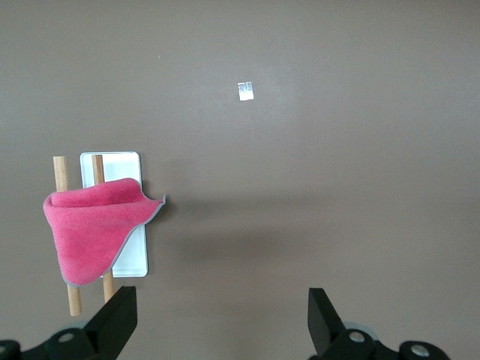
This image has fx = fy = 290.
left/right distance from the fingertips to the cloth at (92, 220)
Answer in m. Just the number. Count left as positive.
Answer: 0.190
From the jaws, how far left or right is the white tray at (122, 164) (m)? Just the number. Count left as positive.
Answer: 0.208
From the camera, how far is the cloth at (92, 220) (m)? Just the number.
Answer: 0.385
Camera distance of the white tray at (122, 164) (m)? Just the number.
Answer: 0.528
